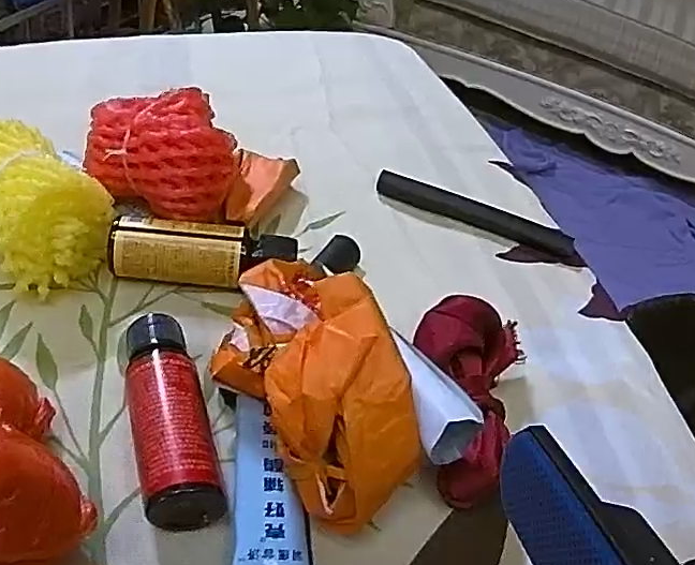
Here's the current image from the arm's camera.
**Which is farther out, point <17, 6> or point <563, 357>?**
I think point <17, 6>.

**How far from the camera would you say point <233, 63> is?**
It's roughly 41.3 centimeters from the lens.

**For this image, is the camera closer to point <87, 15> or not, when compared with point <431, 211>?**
no

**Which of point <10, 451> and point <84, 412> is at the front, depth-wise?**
Looks like point <10, 451>.

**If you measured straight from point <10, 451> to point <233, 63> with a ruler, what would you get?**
Straight line: 32.9 centimeters.

